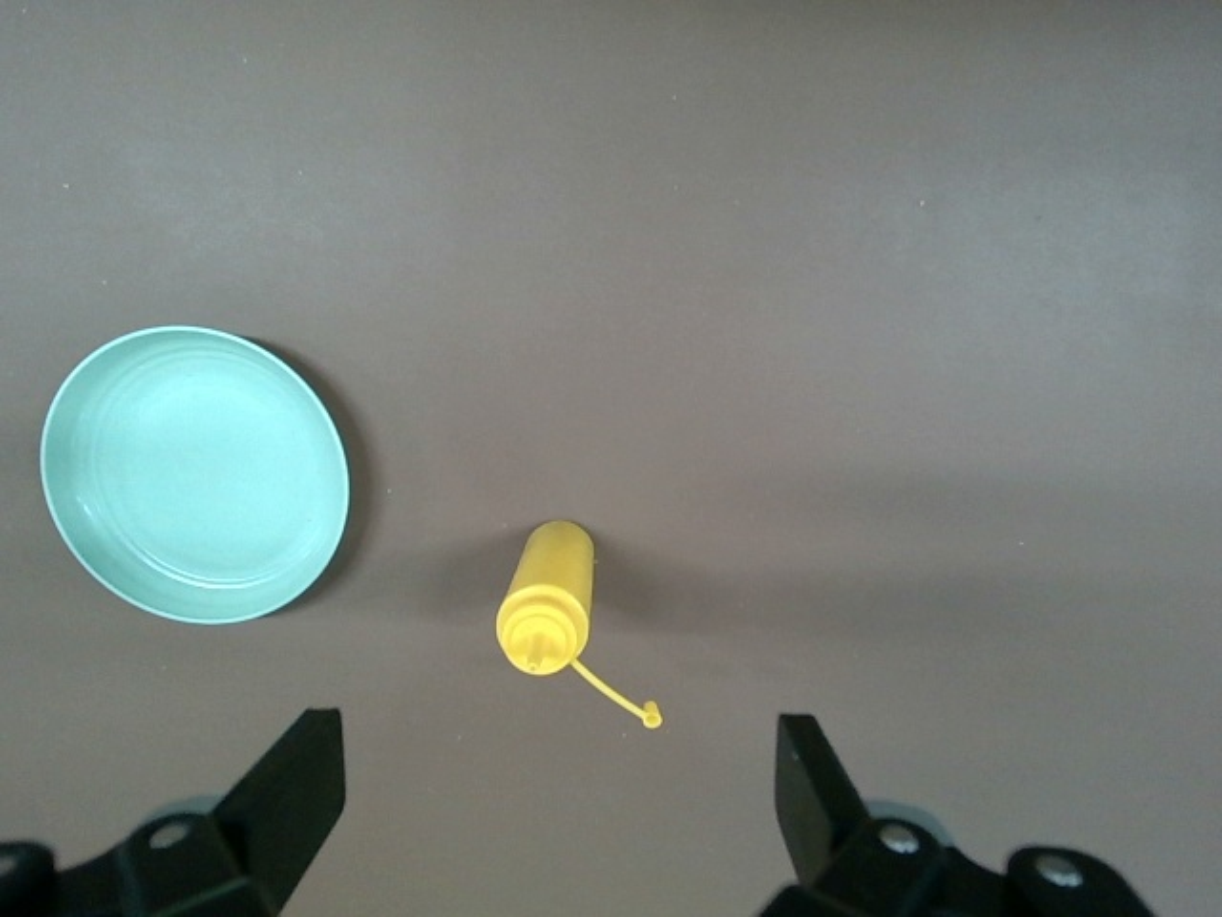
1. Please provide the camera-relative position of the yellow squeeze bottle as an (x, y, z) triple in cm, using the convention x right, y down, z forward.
(-3.5, 7.3, 36.3)
